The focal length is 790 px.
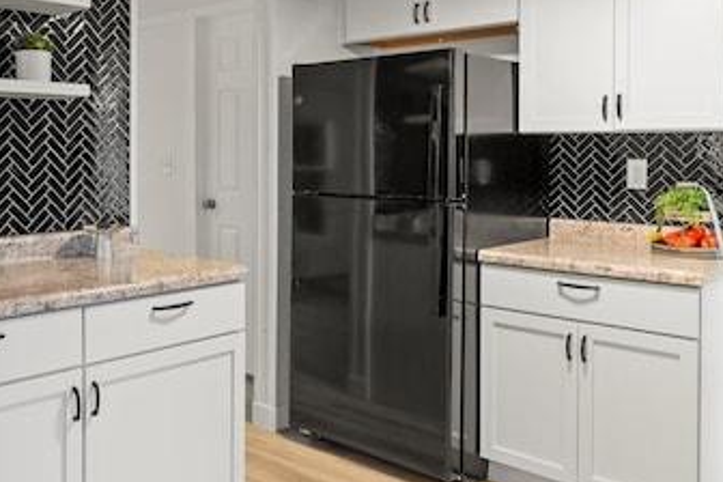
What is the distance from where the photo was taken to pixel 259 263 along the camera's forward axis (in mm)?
3889

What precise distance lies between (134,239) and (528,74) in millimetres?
1779

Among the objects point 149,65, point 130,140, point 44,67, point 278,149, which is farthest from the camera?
point 149,65

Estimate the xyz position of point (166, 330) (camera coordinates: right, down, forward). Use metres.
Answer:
(-0.60, 0.27, 2.41)

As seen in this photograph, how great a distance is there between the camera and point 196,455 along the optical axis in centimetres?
257

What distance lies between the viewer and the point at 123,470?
233 centimetres

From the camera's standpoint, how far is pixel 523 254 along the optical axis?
3.16m

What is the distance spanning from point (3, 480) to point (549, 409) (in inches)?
76.6

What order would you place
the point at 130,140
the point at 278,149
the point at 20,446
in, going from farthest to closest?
the point at 278,149 → the point at 130,140 → the point at 20,446

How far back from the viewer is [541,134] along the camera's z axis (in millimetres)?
3608

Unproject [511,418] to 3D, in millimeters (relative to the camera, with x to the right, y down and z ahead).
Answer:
(561, 671, 3226)

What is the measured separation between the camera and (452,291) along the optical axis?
3.16 m

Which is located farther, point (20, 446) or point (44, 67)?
point (44, 67)

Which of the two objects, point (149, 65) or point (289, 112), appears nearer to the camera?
point (289, 112)

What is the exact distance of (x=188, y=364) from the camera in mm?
2497

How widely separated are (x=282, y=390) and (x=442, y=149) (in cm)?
155

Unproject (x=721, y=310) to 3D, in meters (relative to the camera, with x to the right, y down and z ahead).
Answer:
(1.23, 0.23, 2.94)

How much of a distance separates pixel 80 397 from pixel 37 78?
1070mm

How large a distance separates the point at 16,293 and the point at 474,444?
1980mm

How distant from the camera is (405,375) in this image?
3.34 meters

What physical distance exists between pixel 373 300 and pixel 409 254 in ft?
0.92

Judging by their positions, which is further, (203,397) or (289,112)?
(289,112)

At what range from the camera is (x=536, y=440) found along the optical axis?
125 inches
